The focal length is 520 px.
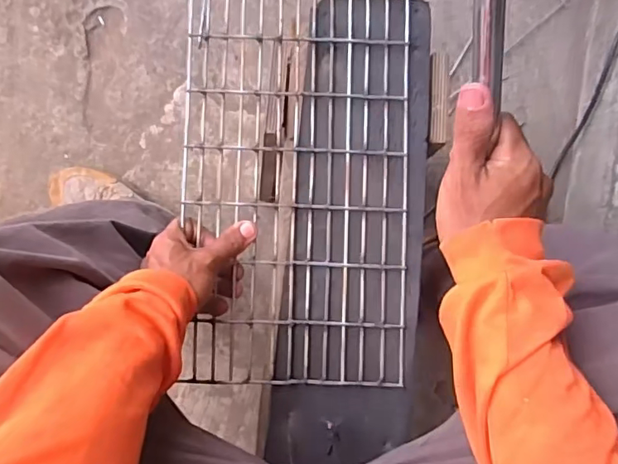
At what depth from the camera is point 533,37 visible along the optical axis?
0.824 metres

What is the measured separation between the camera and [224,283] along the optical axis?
50.5cm

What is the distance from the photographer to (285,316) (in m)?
0.508

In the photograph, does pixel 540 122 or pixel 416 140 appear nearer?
pixel 416 140

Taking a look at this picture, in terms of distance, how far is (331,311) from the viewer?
510mm

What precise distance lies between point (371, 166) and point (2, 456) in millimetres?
383

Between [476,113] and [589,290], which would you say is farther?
[589,290]

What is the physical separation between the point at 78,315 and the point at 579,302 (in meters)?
0.383

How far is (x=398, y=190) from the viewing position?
20.35 inches

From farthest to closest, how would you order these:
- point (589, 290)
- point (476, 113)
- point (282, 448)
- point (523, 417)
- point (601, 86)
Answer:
1. point (601, 86)
2. point (282, 448)
3. point (589, 290)
4. point (476, 113)
5. point (523, 417)

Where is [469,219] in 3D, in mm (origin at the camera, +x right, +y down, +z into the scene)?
(109, -9, 366)

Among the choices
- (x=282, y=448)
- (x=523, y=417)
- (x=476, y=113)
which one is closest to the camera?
(x=523, y=417)

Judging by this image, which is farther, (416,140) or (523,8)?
(523,8)

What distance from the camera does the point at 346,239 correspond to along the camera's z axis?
0.511m

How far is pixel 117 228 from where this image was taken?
535mm

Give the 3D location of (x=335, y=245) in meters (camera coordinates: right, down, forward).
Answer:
(0.025, 0.013, 0.511)

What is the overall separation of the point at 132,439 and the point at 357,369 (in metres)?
0.257

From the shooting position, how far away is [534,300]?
13.41 inches

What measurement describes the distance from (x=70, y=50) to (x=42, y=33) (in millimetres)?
56

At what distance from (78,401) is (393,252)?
1.043ft

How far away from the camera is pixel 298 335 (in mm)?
506

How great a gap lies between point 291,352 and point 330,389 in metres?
0.051

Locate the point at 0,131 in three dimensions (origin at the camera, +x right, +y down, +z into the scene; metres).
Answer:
(-0.488, -0.159, 0.790)
